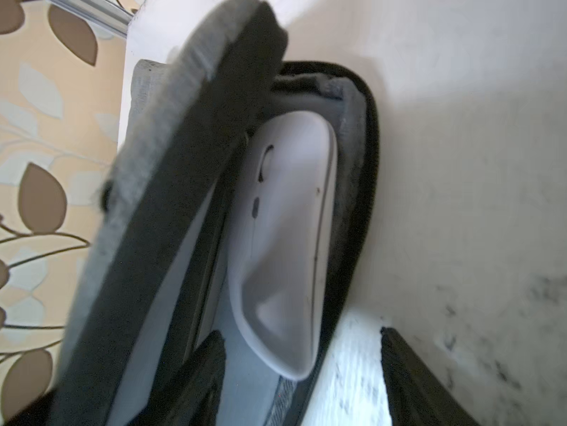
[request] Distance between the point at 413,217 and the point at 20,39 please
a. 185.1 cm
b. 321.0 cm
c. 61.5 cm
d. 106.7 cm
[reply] c
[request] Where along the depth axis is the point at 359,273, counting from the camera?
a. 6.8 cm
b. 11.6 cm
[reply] b
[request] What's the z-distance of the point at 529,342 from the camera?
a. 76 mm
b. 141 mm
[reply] a
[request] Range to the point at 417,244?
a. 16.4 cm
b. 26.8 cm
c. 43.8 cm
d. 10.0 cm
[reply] d
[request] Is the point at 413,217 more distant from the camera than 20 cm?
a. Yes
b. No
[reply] b
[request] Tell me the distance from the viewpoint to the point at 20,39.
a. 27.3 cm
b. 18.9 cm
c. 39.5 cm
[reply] c
